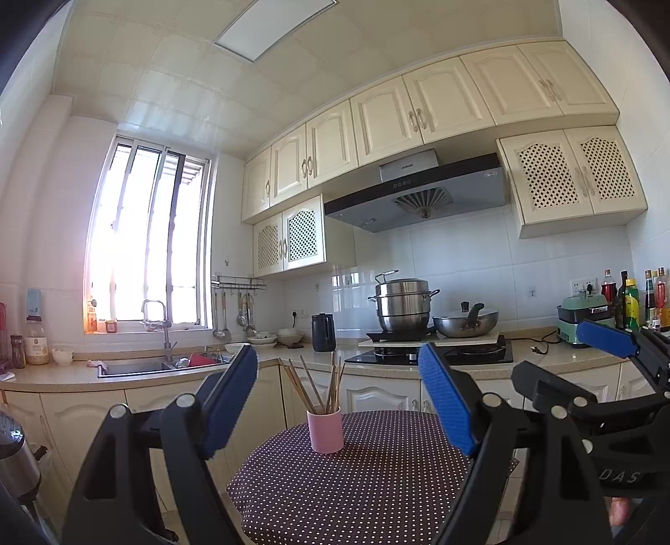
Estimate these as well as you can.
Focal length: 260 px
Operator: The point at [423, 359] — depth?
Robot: about 0.11 metres
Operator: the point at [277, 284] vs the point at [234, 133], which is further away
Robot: the point at [277, 284]
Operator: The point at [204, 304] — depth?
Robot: about 1.67 metres
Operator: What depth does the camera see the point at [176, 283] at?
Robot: about 1.56 metres
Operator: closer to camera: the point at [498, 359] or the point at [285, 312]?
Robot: the point at [498, 359]
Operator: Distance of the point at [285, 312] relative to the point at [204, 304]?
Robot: about 0.72 metres
